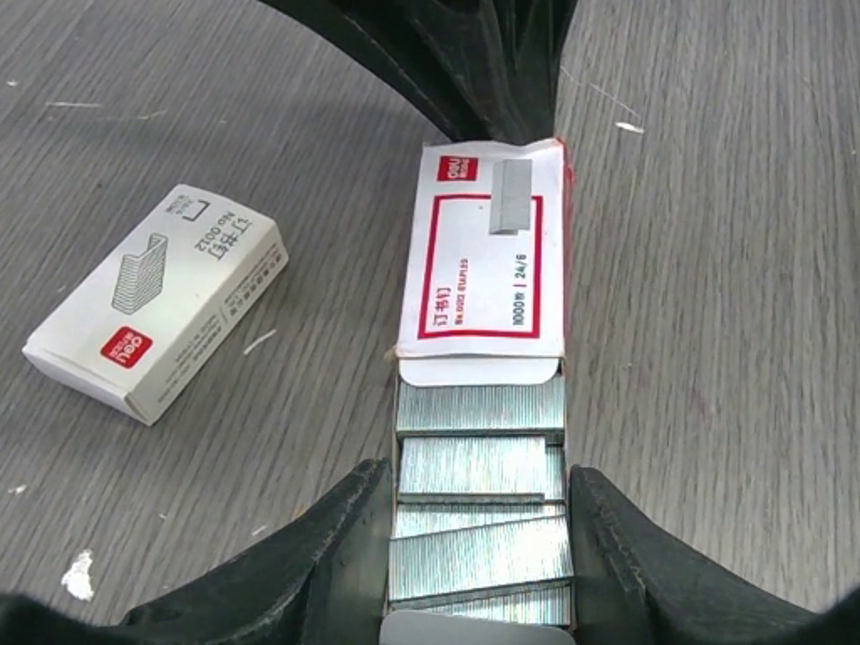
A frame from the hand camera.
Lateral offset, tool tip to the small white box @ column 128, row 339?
left by 77 millimetres
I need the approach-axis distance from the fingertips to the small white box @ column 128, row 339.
29 millimetres
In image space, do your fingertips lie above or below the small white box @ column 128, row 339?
below
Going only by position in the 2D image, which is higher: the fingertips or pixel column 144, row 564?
the fingertips
